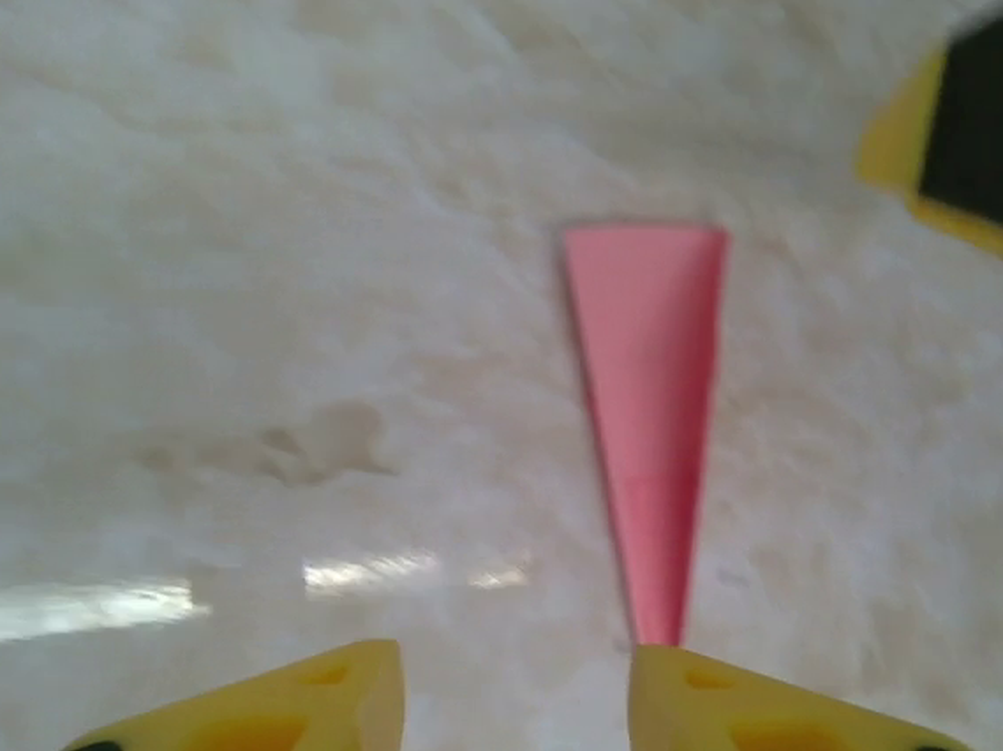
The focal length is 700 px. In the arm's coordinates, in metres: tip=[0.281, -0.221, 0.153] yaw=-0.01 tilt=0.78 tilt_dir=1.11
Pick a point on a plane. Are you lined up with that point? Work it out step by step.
Plane: pixel (647, 399)
Spot straight below the gripper: (341, 620)
Offset right in the image ≈ 0.112 m
Offset up in the image ≈ 0.083 m
Image right, in the arm's axes = (cos(yaw), sin(yaw)) = (cos(-0.01), sin(-0.01)) = (1.000, -0.010)
Image up, in the arm's axes = (-sin(yaw), cos(yaw)) = (0.010, 1.000)
Move = offset right × image right + offset up × image up = 0.112 × (1.000, -0.010) + 0.083 × (0.010, 1.000) = (0.113, 0.082) m
New position = tip + move = (0.281, -0.221) + (0.113, 0.082) = (0.394, -0.139) m
Length of the move = √(0.113² + 0.082²) = 0.140 m
Lined up (within 0.02 m)? 0.140 ≥ 0.02, so no
